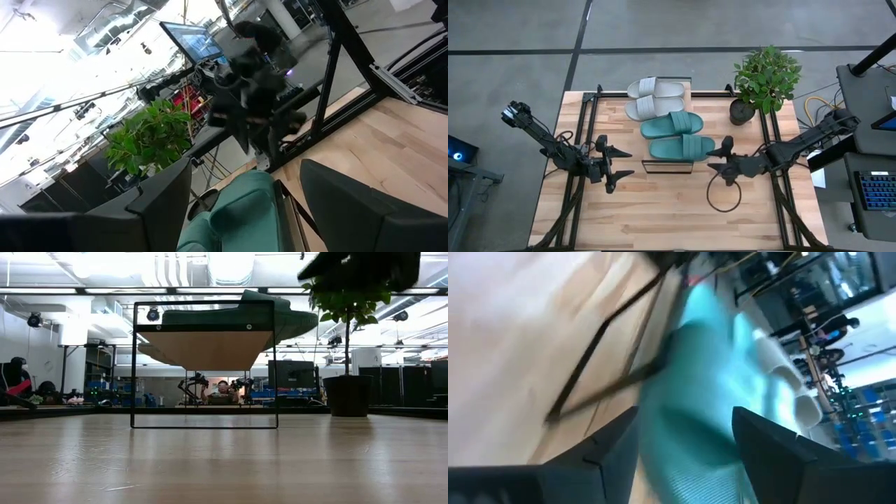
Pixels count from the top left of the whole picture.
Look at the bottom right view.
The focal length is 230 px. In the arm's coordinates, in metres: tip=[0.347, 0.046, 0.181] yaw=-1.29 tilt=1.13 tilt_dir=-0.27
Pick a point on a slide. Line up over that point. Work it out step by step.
Slide: at (686, 391)
Spot straight below the gripper: (529, 461)
Offset right in the picture ≈ 0.021 m
Offset up in the picture ≈ 0.026 m
Picture right, in the arm's axes = (cos(yaw), sin(yaw)) = (cos(-1.29), sin(-1.29)) = (0.277, -0.961)
Picture up, in the arm's axes = (-sin(yaw), cos(yaw)) = (0.961, 0.277)
Move = offset right · picture right + offset up · picture up = 0.021 · (0.277, -0.961) + 0.026 · (0.961, 0.277) = (0.031, -0.013) m
New position = tip + move = (0.347, 0.046) + (0.031, -0.013) = (0.378, 0.033) m
Distance to move = √(0.031² + (-0.013)²) = 0.034 m
Lined up to begin with (within 0.02 m)? 0.034 ≥ 0.02, so no
